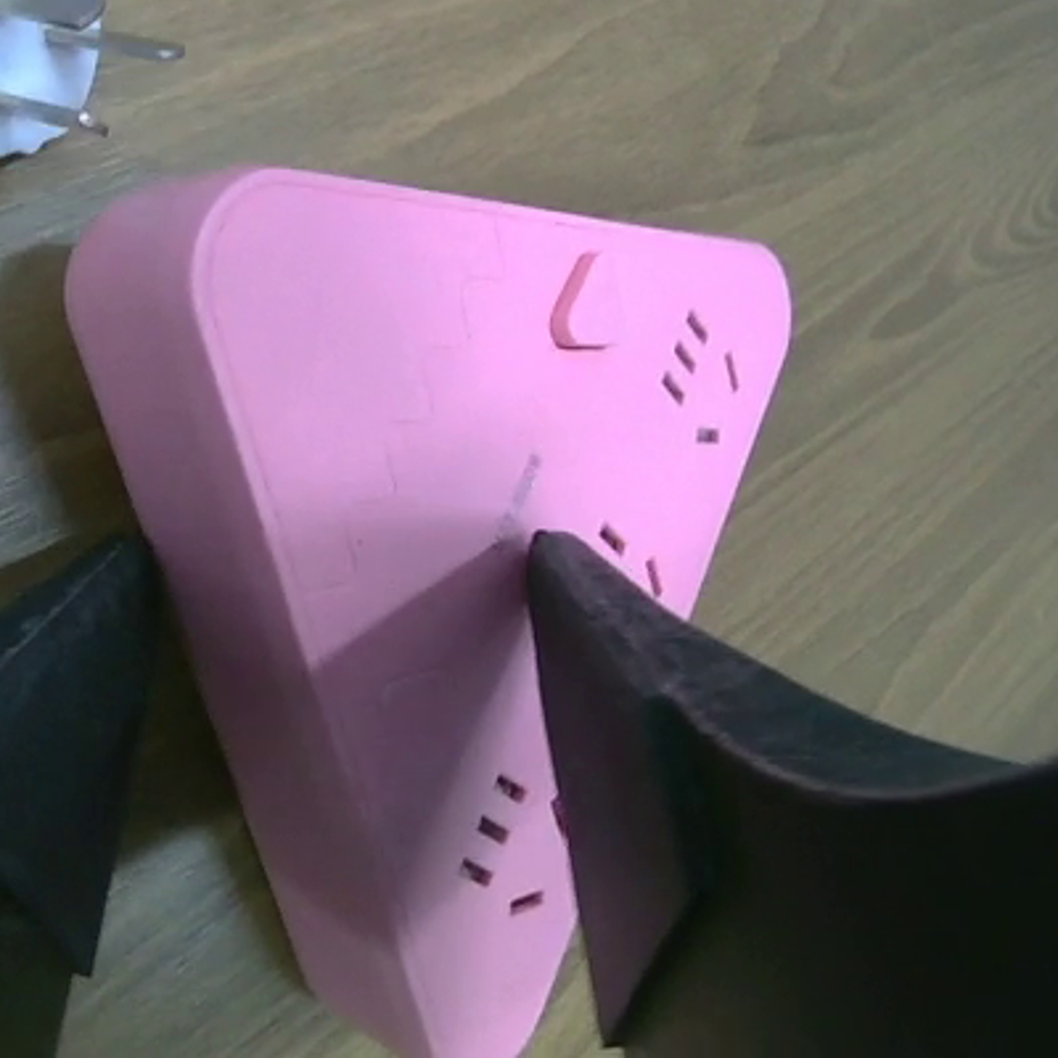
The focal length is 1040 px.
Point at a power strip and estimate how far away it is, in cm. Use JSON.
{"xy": [361, 384], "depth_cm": 12.6}
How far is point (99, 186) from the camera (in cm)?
15.4
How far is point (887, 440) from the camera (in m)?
0.261
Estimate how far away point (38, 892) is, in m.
0.097
